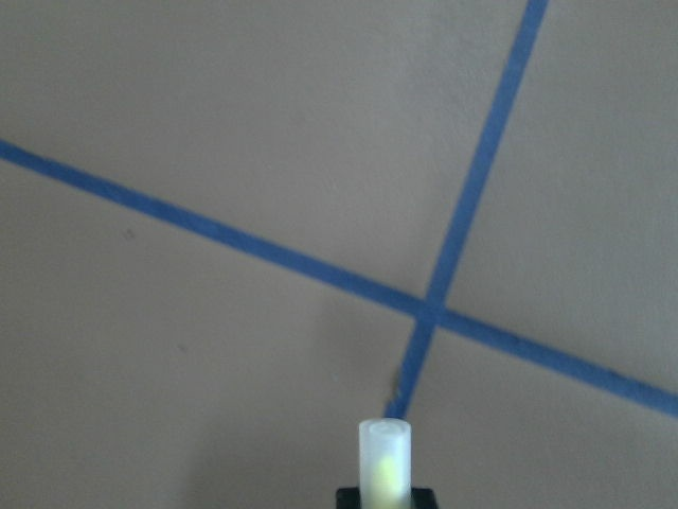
- In this picture, how far from the camera is the spot at pixel 609,229?
- About 24 cm.
- What distance is the spot at pixel 543,328 from the camera at?
- About 23 cm.
- what depth is the spot at pixel 342,120 at
- About 26 cm.
- What's the spatial distance between the spot at pixel 585,117 and the spot at pixel 342,120?
- About 12 cm.
- i need the depth for the spot at pixel 630,223
- About 24 cm.
